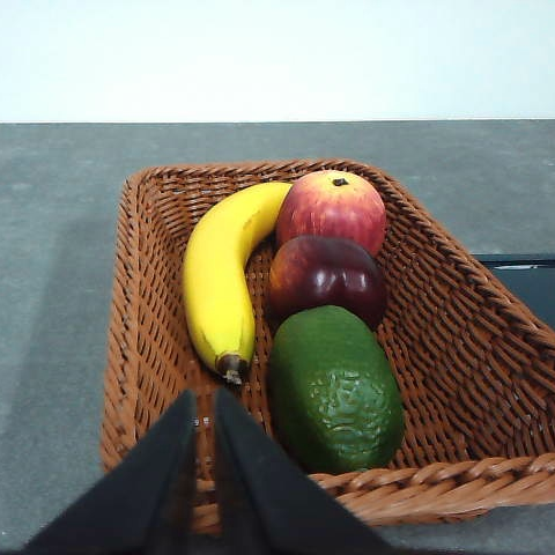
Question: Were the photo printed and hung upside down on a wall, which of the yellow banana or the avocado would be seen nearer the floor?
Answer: the yellow banana

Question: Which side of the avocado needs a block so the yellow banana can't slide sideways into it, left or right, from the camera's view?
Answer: left

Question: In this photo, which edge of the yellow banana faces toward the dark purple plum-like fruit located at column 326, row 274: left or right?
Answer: right

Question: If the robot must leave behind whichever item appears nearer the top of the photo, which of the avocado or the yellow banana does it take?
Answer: the avocado

